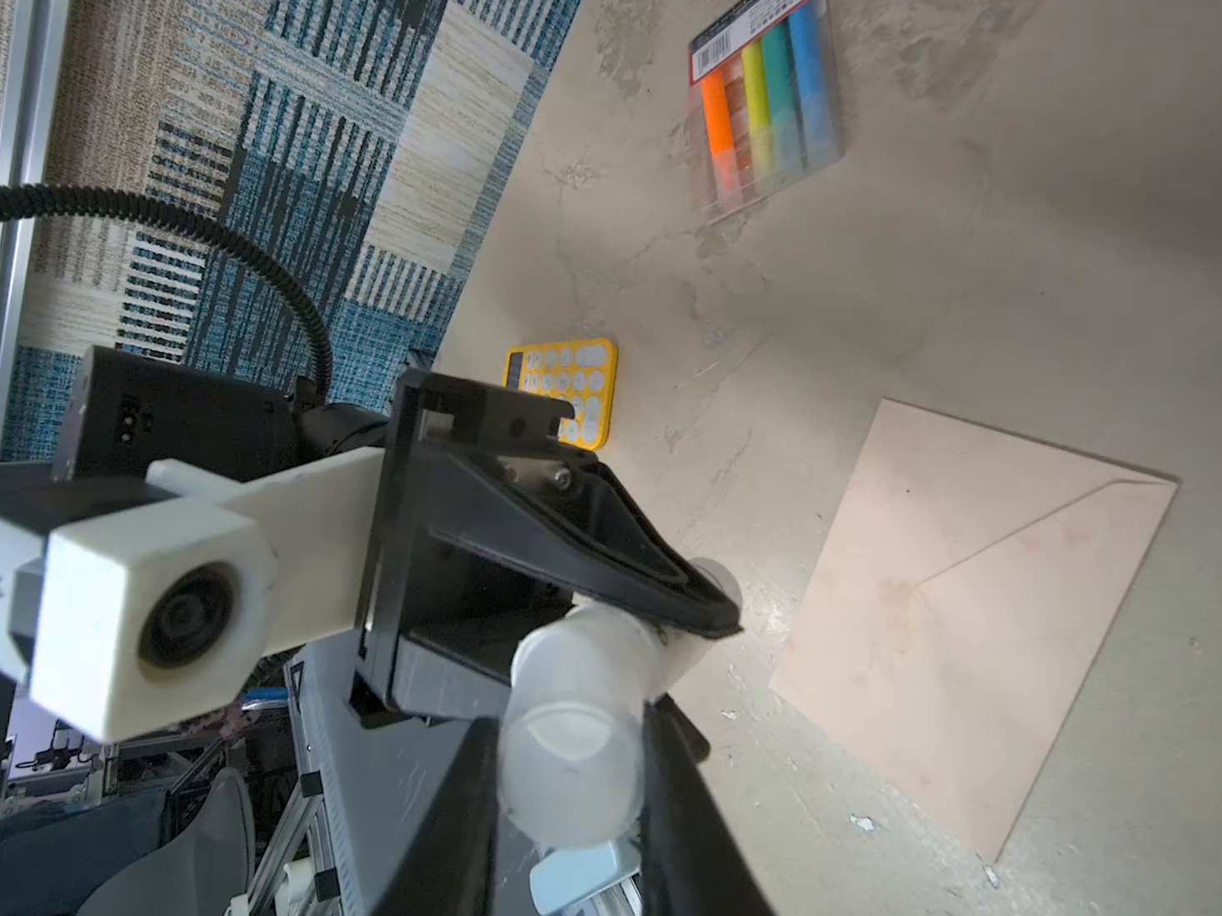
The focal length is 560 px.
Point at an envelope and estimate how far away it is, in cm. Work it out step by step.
Pixel: (974, 617)
Edges: (872, 770), (1032, 439)
Apparent span = √((1032 − 872)² + (770 − 439)²) = 368 px
Physical span ≈ 16.1 cm
Depth = focal length × physical span ÷ apparent span = 560 × 16.1 ÷ 368 = 24.5 cm
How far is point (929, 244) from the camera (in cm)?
28.7
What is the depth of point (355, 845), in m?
0.659
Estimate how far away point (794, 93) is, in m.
0.346
